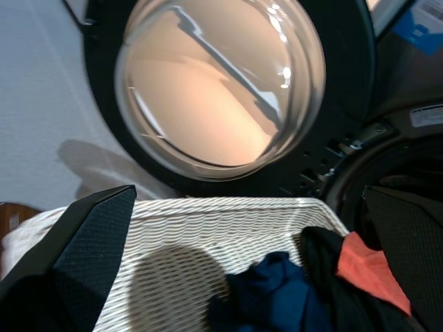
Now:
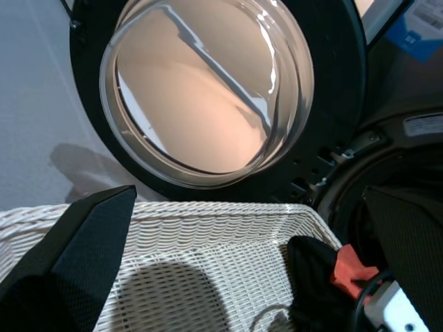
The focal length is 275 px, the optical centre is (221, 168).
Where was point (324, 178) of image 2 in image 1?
[332, 169]
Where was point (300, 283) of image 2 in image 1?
[312, 269]
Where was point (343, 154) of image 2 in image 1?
[351, 145]
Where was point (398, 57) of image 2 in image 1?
[405, 50]
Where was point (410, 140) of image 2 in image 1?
[416, 130]
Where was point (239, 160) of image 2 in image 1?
[250, 153]
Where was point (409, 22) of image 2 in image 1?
[416, 16]
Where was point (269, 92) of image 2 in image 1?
[282, 87]
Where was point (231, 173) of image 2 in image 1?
[243, 166]
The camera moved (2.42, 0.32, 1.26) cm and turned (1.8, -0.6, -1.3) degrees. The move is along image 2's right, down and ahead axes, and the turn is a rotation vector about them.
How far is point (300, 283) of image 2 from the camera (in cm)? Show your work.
Match in image 1: (312, 269)
Lens distortion: small
With the camera's turn undone = (312, 269) rotated by (-1.8, 0.6, 1.3) degrees = (314, 281)
Shift in x = 314 − 300 = 14 px
Pixels from centre = 314 − 221 = 93 px
Depth = (focal length × move right − pixels from centre × move ahead) ÷ shift = (275 × 2.42 − 93 × 1.26) ÷ 14 = (665.5 − 117.18) ÷ 14 = 548.32 ÷ 14 = 39.2 cm
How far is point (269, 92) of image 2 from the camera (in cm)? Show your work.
Match in image 1: (282, 87)
Lens distortion: small
With the camera's turn undone = (282, 87) rotated by (-1.8, 0.6, 1.3) degrees = (286, 98)
Shift in x = 286 − 269 = 17 px
Pixels from centre = 286 − 221 = 65 px
Depth = (focal length × move right − pixels from centre × move ahead) ÷ shift = (275 × 2.42 − 65 × 1.26) ÷ 17 = (665.5 − 81.9) ÷ 17 = 583.6 ÷ 17 = 34.3 cm
